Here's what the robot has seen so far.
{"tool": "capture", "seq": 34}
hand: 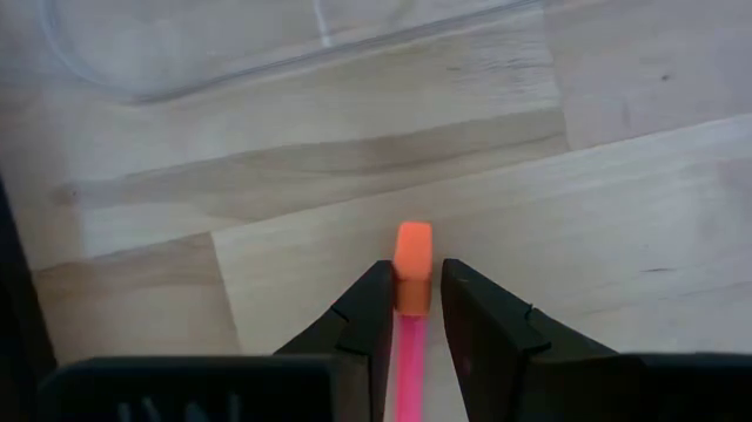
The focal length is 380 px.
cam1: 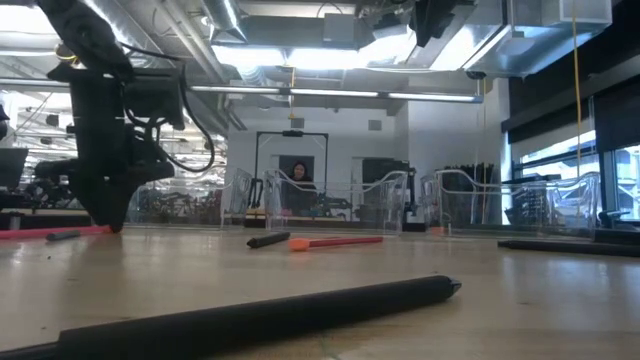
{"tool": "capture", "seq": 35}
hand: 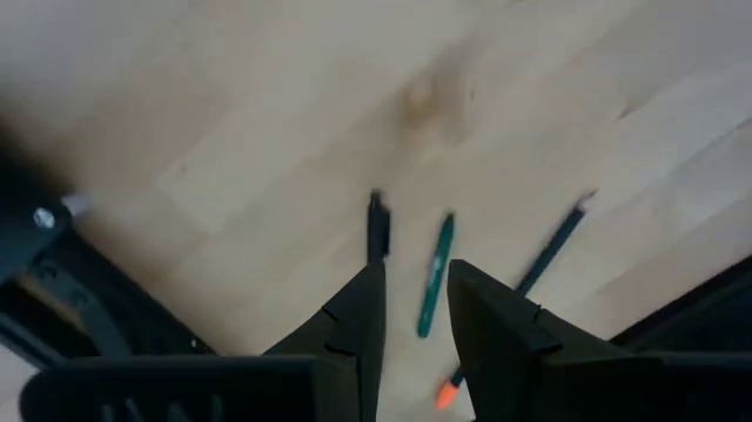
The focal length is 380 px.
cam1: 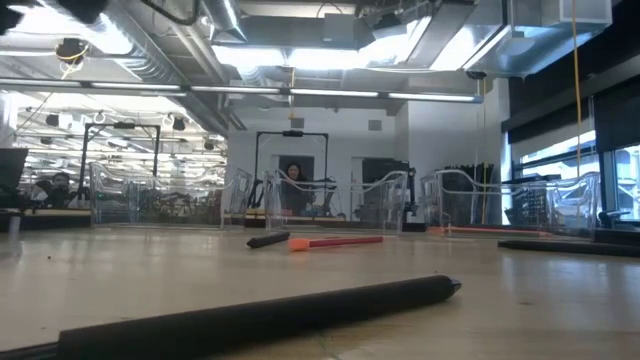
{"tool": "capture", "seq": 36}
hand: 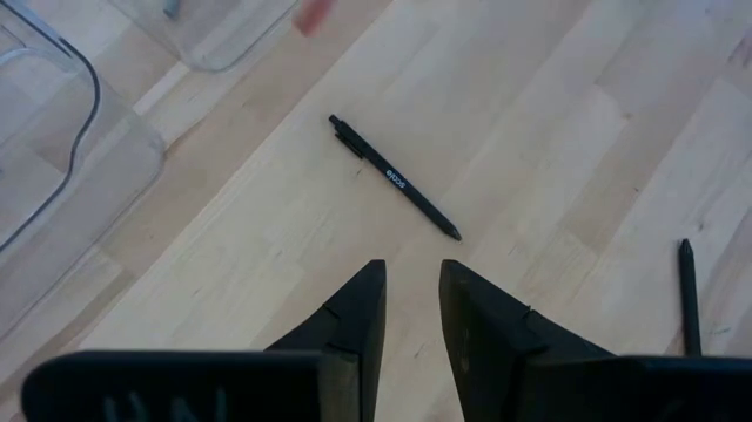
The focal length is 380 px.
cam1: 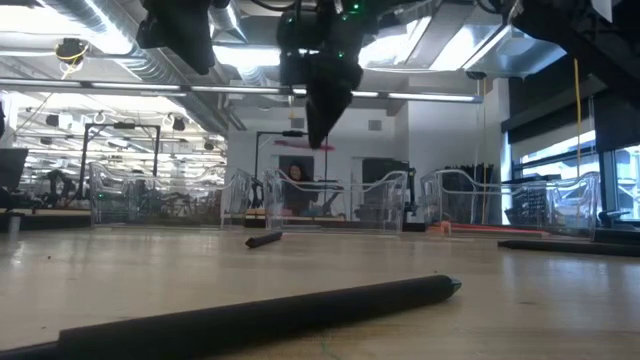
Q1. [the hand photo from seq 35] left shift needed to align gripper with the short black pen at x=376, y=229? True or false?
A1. true

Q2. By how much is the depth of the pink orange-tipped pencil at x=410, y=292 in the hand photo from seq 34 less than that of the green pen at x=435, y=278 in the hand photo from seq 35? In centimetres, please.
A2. 14 centimeters

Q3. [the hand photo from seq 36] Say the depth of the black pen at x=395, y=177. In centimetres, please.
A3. about 31 centimeters

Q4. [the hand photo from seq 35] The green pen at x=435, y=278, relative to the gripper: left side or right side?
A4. right

